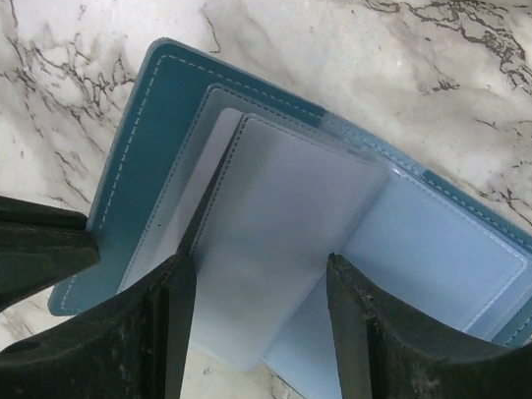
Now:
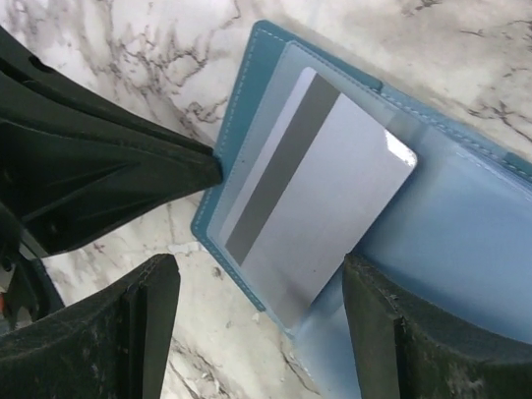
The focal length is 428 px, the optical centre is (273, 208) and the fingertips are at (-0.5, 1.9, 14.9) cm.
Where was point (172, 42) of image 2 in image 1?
[119, 62]
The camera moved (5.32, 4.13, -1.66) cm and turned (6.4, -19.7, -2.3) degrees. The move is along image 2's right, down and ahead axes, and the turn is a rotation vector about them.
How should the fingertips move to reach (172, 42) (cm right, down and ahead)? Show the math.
In image 1: (119, 62)
Lens distortion: small
Corrected for the turn = (119, 62) rotated by (-6.4, 19.7, 2.3) degrees = (279, 118)
Parallax in x = 279 - 172 = 107 px
Pixels from centre = 279 - 273 = 6 px
Depth = (focal length * move right - pixels from centre * move ahead) / parallax = (428 * 5.32 - 6 * (-1.66)) / 107 = (2276.96 - (-9.96)) / 107 = 2286.92 / 107 = 21.4 cm
Right of the camera = (x - centre x) * depth / focal length = (172 - 273) * 21.4 / 428 = -5.0 cm
Down from the camera = (y - centre y) * depth / focal length = (42 - 208) * 21.4 / 428 = -8.3 cm
Offset = (right, down, depth) - fingertips = (-5.0, -8.3, 21.4) - (-0.5, 1.9, 14.9) = (-4.5, -10.2, 6.5) cm
Is that point where the fingertips would close? no
